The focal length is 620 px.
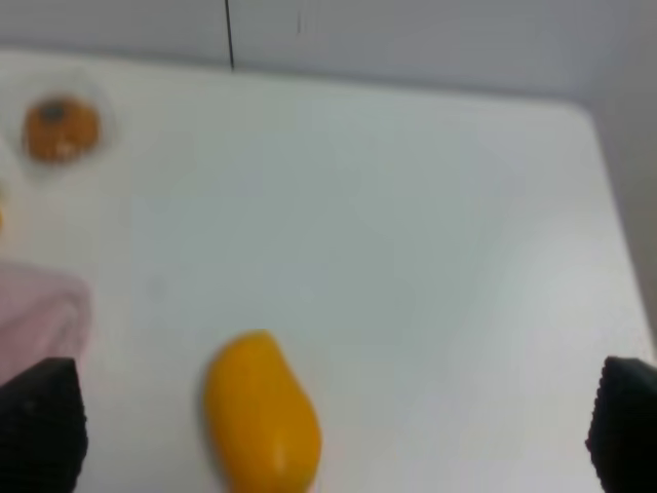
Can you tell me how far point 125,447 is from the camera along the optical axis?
0.391 metres

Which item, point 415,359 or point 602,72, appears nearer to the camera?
point 415,359

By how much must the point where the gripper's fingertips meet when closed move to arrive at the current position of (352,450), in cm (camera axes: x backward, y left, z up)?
(-28.2, -1.1, -10.0)

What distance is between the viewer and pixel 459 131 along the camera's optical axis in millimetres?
640

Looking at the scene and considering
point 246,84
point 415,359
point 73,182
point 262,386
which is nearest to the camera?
point 262,386

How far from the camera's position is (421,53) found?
25.02 inches

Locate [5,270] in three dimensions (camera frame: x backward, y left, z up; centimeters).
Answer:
(-47.2, 24.3, -1.7)

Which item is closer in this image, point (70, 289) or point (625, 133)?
point (70, 289)

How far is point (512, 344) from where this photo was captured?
472 mm

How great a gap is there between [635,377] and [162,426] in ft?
1.135

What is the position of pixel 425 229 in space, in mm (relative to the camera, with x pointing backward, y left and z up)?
(-544, -82, 16)

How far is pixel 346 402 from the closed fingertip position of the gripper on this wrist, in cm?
31.4

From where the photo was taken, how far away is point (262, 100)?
2.101ft

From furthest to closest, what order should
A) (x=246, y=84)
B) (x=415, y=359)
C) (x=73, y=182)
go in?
(x=246, y=84) → (x=73, y=182) → (x=415, y=359)

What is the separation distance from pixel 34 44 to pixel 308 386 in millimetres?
480

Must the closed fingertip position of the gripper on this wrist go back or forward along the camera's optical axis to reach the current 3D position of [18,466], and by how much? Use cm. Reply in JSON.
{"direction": "back", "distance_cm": 2.6}

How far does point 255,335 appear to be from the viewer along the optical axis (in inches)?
16.32

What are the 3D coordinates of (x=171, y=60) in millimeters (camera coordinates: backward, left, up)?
(-662, 167, 197)

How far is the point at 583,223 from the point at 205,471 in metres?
0.390

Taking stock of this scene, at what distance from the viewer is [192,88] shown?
64.4 centimetres

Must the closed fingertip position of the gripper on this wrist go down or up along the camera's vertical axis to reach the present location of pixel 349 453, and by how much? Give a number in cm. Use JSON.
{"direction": "down", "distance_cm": 10.1}

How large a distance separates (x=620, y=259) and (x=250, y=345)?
0.337 metres

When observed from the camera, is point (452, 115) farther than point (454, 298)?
Yes

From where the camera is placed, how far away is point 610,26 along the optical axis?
0.593 meters

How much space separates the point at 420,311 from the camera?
19.05 inches

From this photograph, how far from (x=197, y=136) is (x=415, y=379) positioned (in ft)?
1.025

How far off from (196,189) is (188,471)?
9.91 inches
